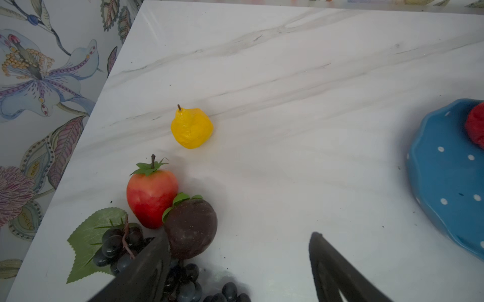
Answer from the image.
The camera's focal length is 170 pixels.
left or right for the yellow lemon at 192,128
Left.
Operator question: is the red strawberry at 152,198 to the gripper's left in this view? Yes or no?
Yes.
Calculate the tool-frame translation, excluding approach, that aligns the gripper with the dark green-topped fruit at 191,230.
Left 5.1 centimetres, then down 6.5 centimetres.
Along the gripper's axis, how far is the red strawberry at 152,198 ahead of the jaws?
8.7 centimetres.
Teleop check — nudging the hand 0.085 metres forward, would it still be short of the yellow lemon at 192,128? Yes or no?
Yes.
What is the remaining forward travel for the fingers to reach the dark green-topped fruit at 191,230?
5.9 centimetres.
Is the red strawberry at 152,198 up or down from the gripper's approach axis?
Down.
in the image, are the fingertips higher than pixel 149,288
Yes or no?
Yes.
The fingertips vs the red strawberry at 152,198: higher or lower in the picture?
Lower.
